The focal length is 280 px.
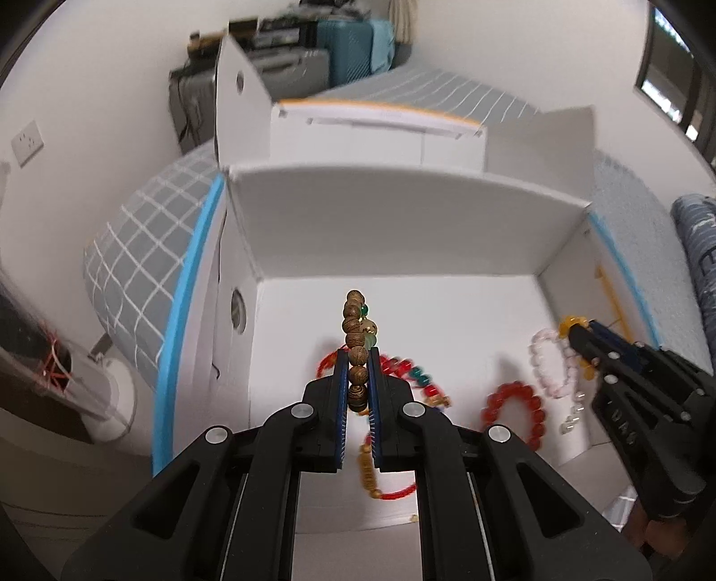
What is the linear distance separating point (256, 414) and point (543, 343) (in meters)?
0.282

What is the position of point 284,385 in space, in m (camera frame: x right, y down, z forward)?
(-0.056, 0.072, 0.201)

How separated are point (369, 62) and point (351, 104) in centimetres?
71.1

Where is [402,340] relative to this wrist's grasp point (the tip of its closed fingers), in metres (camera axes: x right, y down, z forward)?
(0.040, 0.006, 0.101)

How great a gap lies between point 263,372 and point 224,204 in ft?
0.426

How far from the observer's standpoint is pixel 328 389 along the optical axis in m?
0.086

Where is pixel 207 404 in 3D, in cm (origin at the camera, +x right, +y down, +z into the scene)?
(-7.5, 5.6, 11.7)

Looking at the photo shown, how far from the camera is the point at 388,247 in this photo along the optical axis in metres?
0.233

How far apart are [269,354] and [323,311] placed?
60 millimetres

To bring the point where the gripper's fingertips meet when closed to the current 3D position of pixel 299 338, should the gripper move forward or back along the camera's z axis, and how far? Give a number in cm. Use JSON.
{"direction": "forward", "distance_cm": 9.3}

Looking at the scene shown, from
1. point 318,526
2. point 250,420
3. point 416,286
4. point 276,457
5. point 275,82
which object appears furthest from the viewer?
point 275,82

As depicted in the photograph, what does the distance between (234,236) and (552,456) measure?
33.3cm

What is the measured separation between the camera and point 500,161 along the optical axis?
0.347m

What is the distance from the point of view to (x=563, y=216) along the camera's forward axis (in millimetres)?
206

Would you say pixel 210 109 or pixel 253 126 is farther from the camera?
pixel 210 109

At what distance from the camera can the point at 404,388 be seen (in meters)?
0.086

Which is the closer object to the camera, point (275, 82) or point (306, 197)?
point (306, 197)

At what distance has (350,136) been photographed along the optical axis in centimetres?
35.0

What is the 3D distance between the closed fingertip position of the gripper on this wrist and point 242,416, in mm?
104

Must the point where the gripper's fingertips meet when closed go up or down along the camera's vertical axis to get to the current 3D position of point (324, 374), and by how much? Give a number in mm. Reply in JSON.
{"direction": "down", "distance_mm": 28}

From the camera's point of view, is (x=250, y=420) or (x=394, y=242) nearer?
(x=250, y=420)

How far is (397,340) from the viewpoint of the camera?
0.230 m

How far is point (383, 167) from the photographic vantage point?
0.552 feet

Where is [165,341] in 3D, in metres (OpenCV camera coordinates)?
(-0.079, 0.020, 0.093)

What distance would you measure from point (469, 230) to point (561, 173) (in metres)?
0.162

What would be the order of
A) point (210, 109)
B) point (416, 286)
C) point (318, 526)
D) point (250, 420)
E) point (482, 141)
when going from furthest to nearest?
point (210, 109) > point (482, 141) > point (416, 286) > point (250, 420) > point (318, 526)

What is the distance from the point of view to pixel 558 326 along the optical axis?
25.3cm
